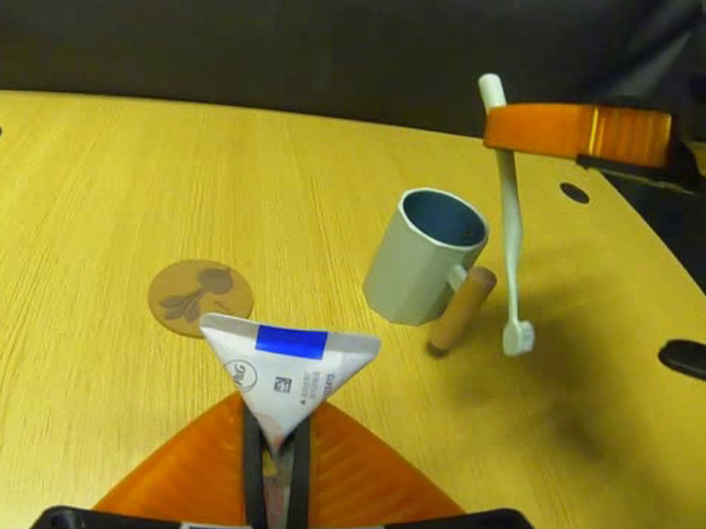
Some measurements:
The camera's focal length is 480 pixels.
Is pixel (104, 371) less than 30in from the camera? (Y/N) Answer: Y
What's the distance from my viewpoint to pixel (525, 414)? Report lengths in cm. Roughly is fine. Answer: Close to 36cm.
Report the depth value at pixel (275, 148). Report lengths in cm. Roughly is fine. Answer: Maybe 58cm.
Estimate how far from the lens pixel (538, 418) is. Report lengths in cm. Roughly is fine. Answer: The camera is 36cm from pixel (538, 418).
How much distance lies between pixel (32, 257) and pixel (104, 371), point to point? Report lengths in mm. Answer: The distance is about 145mm.
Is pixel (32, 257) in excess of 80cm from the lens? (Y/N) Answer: N
